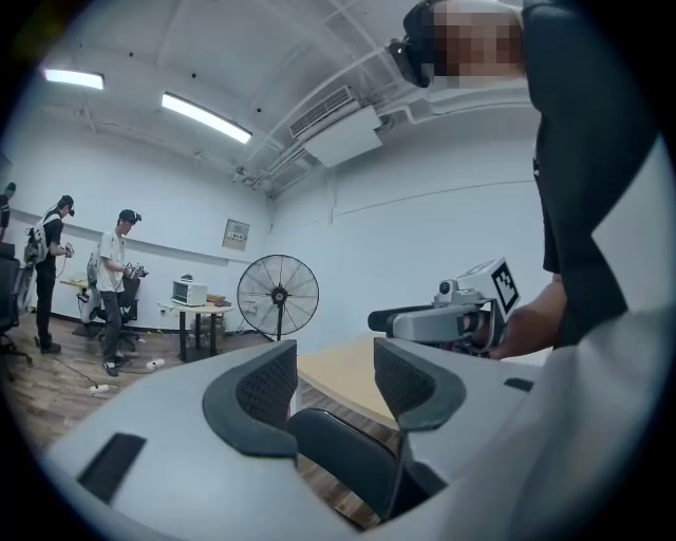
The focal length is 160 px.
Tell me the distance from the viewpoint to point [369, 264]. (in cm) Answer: 179.1
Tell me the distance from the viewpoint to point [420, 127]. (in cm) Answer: 153.8
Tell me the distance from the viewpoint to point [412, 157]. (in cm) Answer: 159.5
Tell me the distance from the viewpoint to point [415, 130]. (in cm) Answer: 158.6
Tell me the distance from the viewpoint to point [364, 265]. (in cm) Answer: 182.6
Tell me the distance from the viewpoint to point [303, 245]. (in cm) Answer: 259.8
